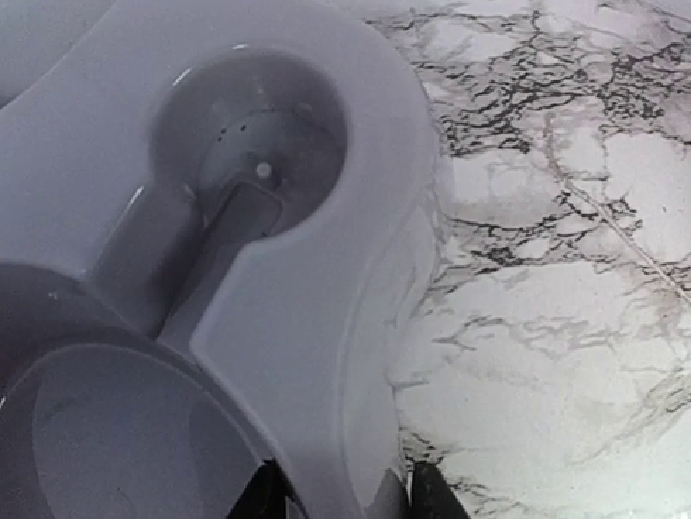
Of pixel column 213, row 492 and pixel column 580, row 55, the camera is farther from pixel column 580, row 55.
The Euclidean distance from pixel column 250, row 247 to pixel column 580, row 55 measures 5.1 inches.
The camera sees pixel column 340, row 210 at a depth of 2.8 inches.
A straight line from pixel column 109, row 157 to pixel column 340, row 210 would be 1.7 inches long.
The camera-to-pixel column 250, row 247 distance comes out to 2.8 inches.
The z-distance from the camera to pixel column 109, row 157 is 2.9 inches.
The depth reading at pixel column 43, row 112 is 3.0 inches.
